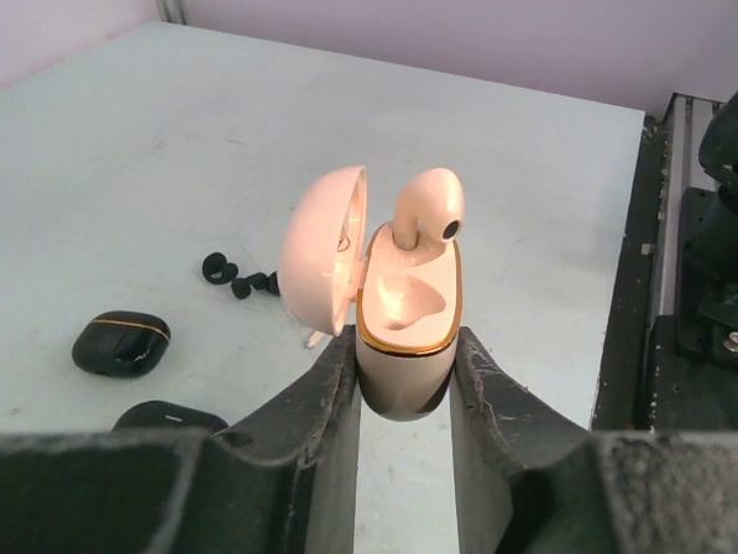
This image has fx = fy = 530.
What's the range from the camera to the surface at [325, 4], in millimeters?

718 mm

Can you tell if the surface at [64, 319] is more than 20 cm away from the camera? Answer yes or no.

Yes

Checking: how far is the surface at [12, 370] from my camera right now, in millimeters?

358 mm

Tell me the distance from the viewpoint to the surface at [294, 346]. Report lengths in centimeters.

36.0 cm

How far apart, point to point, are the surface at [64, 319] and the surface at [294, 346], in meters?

0.164 m

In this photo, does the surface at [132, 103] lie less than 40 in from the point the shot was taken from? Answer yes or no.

Yes

